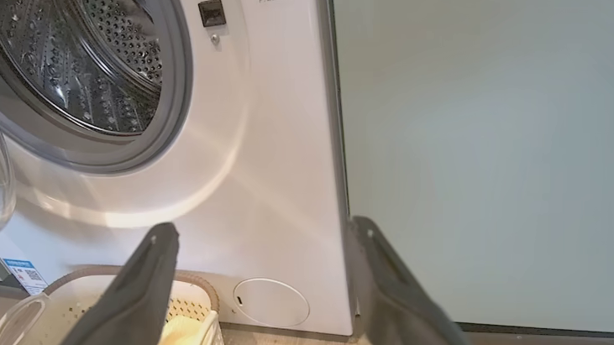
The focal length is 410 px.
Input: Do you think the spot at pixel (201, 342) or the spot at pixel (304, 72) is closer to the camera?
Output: The spot at pixel (304, 72)
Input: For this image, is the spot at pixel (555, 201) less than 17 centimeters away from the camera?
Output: No
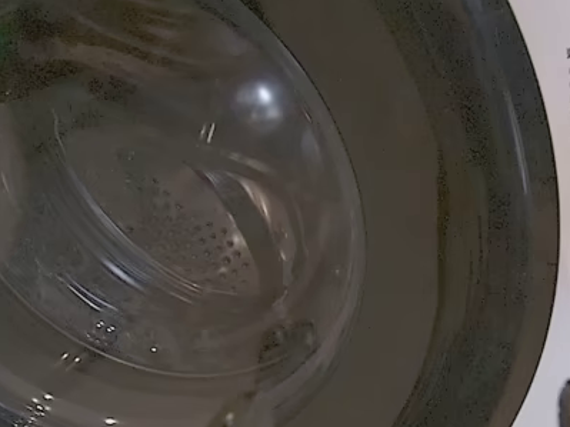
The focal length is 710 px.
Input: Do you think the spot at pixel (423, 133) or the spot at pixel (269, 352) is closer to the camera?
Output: The spot at pixel (423, 133)
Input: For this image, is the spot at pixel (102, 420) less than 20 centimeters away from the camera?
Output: No
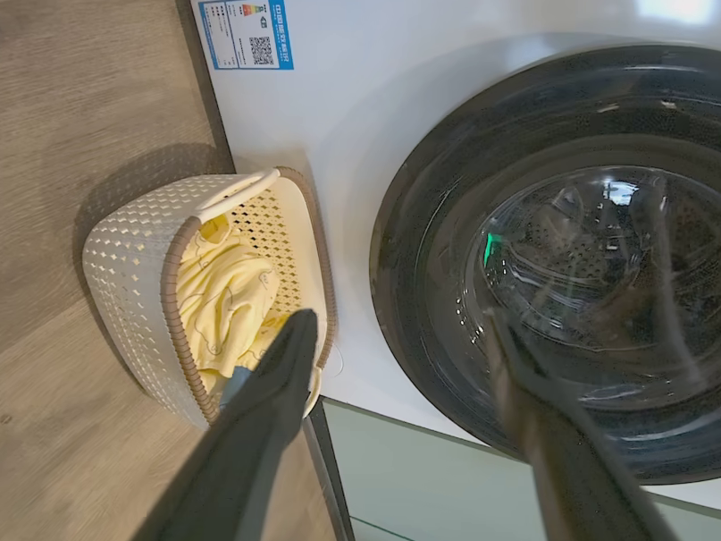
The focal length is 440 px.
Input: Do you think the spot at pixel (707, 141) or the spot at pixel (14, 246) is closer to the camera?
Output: The spot at pixel (707, 141)
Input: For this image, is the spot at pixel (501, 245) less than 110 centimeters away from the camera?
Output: Yes
